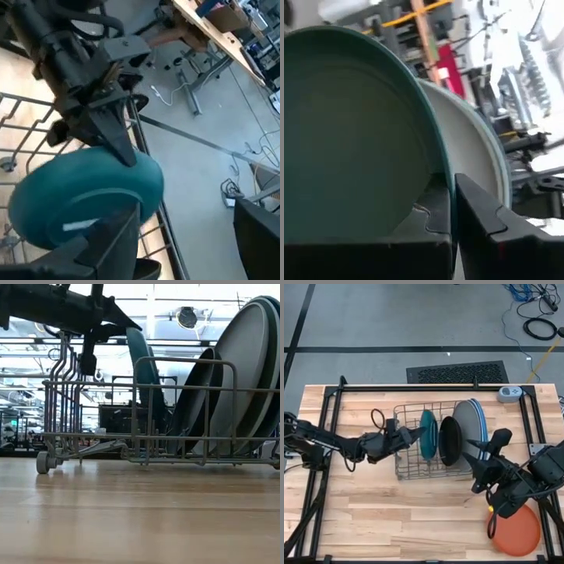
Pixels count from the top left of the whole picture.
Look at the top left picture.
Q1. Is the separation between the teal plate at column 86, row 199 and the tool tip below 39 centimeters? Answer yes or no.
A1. yes

